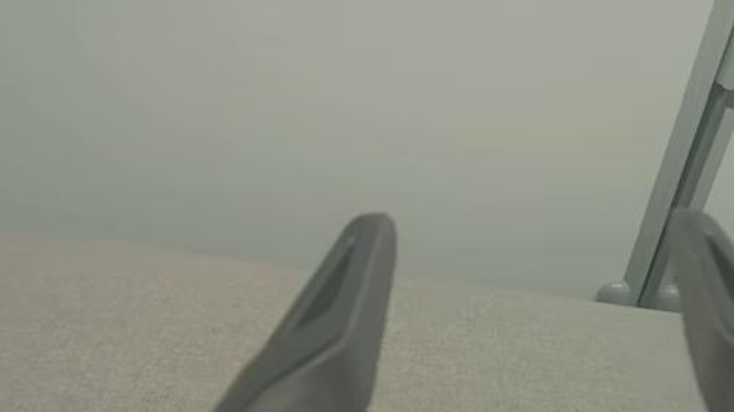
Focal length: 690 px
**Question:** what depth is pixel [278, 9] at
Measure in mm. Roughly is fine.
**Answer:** 660 mm.

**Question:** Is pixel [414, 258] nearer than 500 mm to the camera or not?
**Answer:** No

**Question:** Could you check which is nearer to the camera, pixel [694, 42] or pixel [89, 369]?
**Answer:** Closer: pixel [89, 369]

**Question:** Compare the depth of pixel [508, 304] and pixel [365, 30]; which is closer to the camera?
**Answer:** Pixel [508, 304], by the look of it.

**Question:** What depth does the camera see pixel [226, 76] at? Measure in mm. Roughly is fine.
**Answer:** 689 mm from the camera.

